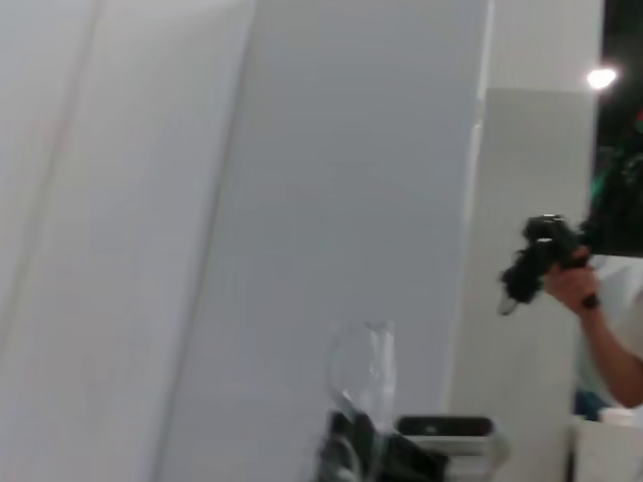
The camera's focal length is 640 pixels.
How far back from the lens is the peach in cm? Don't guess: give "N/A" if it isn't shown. N/A
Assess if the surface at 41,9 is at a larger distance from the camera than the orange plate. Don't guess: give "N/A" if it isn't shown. N/A
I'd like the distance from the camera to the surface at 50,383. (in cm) 66.1
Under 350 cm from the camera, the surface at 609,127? Nope.
